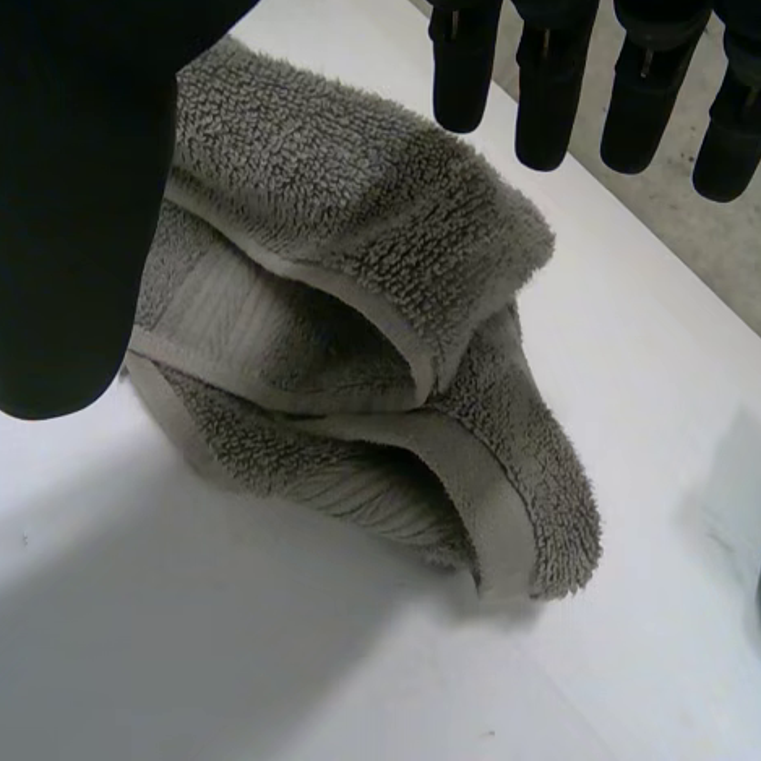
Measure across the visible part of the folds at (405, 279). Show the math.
Real size ≈ 11.6 cm
Edges: (309, 507), (463, 144)
Size in the image = √((463 − 309)² + (507 − 144)²) = 394 px
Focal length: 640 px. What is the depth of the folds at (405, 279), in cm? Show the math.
Depth = focal length × real size / size in the image = 640 × 11.6 / 394 = 18.8 cm
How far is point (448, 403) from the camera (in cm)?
18.4
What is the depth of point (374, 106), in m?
0.188
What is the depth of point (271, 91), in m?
0.183
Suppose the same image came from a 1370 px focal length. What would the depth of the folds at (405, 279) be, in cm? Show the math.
Depth = focal length × real size / size in the image = 1370 × 11.6 / 394 = 40.3 cm
